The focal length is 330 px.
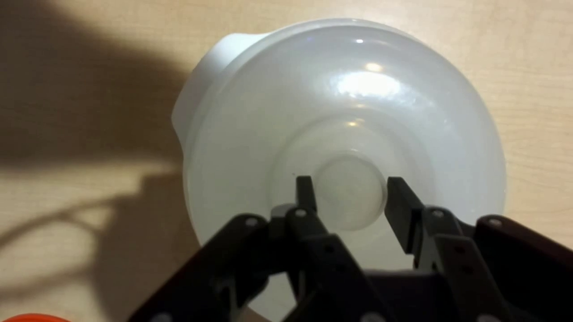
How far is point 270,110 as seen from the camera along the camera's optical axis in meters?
0.178

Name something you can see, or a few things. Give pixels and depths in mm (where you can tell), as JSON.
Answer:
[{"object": "bowl", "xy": [192, 95]}, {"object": "lid", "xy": [291, 103], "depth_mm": 176}]

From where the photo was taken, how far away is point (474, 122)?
183 mm

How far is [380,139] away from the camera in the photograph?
0.183m

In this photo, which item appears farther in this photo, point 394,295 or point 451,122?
point 451,122

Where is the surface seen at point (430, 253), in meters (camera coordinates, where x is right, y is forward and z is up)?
(0.045, 0.104, -0.029)

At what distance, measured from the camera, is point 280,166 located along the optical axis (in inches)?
7.22

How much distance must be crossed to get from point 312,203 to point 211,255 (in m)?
0.050

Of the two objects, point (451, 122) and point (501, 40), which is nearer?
point (451, 122)

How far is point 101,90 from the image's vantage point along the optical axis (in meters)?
0.299

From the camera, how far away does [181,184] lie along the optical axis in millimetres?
310

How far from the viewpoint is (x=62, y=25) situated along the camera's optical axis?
293 mm

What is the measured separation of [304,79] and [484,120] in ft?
0.340

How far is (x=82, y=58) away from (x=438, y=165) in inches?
12.11

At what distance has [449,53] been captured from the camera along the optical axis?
0.982ft

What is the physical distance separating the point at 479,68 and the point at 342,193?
0.703 ft

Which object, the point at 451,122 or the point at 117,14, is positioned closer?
the point at 451,122

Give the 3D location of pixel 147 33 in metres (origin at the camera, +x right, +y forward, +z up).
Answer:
(-0.127, 0.294, 0.116)
